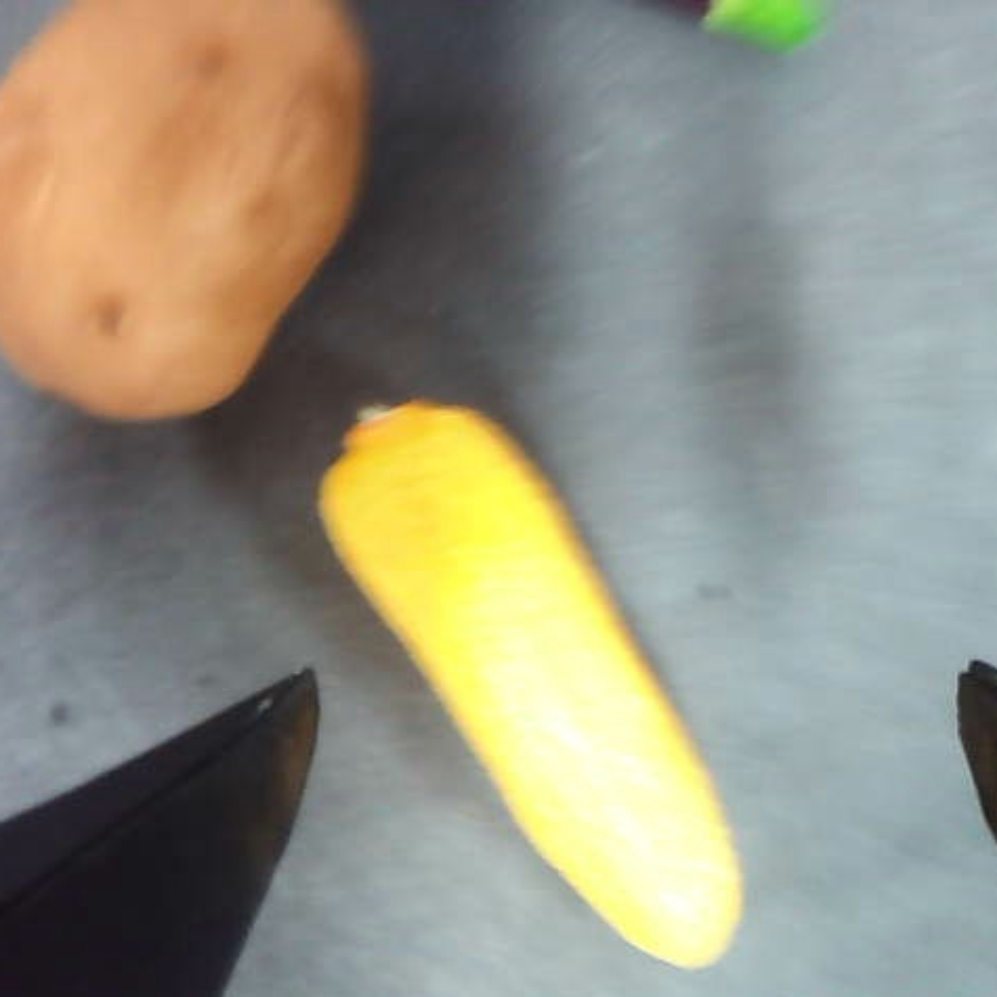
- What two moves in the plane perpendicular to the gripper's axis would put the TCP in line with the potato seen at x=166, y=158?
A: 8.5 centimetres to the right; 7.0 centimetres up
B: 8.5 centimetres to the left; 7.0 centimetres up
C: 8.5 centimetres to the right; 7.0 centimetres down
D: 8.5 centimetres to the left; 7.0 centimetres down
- B
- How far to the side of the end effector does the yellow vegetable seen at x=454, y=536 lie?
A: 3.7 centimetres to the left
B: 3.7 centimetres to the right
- A
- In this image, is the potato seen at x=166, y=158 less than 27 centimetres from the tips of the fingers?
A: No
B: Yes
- B
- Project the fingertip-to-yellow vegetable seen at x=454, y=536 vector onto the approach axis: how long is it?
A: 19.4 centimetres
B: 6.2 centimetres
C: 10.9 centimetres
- B
